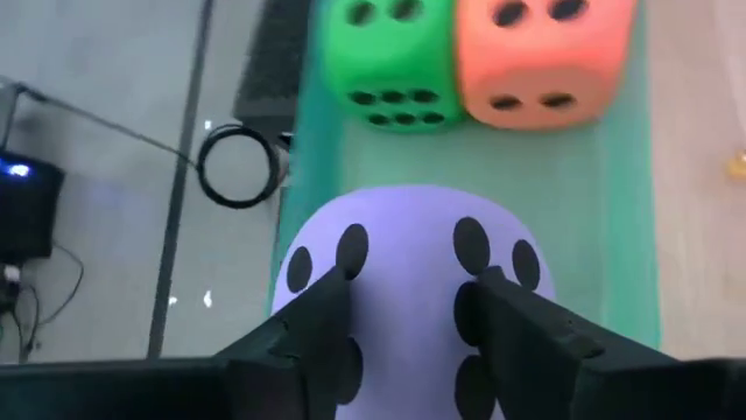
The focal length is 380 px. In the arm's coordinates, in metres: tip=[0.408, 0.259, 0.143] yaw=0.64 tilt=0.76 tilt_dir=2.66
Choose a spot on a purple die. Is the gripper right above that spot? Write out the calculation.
Purple die: pixel (407, 252)
Going straight down, the gripper lands at: (411, 279)
Gap right in the image ≈ 0.003 m
Gap up in the image ≈ 0.005 m
Image right, in the arm's axes = (cos(yaw), sin(yaw)) = (cos(0.64), sin(0.64)) = (0.802, 0.597)
Image up, in the arm's axes = (-sin(yaw), cos(yaw)) = (-0.597, 0.802)
Move = gap right × image right + gap up × image up = 0.003 × (0.802, 0.597) + 0.005 × (-0.597, 0.802) = (-0.001, 0.006) m
Target = tip + move = (0.408, 0.259) + (-0.001, 0.006) = (0.407, 0.265) m
Length of the move = √((-0.001)² + 0.006²) = 0.006 m
Lined up (within 0.02 m)? 0.006 < 0.02, so yes
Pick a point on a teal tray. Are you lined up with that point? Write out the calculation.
Teal tray: pixel (606, 210)
Going straight down, the gripper lands at: (411, 279)
Gap right in the image ≈ 0.076 m
Gap up in the image ≈ 0.052 m
Image right, in the arm's axes = (cos(yaw), sin(yaw)) = (cos(0.64), sin(0.64)) = (0.802, 0.597)
Image up, in the arm's axes = (-sin(yaw), cos(yaw)) = (-0.597, 0.802)
Move = gap right × image right + gap up × image up = 0.076 × (0.802, 0.597) + 0.052 × (-0.597, 0.802) = (0.030, 0.087) m
Target = tip + move = (0.408, 0.259) + (0.030, 0.087) = (0.438, 0.346) m
Length of the move = √(0.030² + 0.087²) = 0.092 m
Lined up (within 0.02 m)? 0.092 ≥ 0.02, so no
